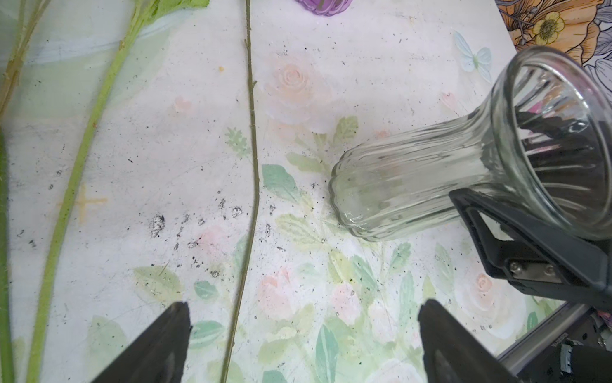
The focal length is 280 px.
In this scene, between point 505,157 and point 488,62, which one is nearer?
point 505,157

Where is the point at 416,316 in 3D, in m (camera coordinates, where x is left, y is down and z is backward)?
(-0.130, 0.136, -0.345)

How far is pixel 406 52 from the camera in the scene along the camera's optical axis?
1.437 feet

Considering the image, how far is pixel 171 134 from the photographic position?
270 mm

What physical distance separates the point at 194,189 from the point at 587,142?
303 mm

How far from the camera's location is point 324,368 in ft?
0.950

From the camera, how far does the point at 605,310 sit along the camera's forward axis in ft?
0.572

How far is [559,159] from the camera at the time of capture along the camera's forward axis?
0.185 metres

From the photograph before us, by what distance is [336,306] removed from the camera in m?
0.307

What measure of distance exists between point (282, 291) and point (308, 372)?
0.074 m

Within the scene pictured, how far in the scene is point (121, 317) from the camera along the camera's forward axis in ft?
0.760

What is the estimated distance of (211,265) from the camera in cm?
26.4

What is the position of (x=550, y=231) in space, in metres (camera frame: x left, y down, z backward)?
(-0.138, 0.020, -0.160)

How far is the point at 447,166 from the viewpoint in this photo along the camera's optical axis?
19.5cm

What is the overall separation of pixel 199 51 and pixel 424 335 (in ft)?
1.042

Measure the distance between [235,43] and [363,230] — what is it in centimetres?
25.1

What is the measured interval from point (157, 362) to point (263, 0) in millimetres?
385

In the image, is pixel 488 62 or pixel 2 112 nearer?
pixel 2 112

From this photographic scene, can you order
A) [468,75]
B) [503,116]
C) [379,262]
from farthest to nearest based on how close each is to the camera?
[468,75]
[379,262]
[503,116]

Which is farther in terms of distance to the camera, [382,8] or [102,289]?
[382,8]

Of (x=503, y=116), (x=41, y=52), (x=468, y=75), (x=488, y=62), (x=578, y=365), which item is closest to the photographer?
(x=503, y=116)

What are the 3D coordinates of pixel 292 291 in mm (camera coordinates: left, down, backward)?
(13, 91, -291)

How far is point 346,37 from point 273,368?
0.392 meters
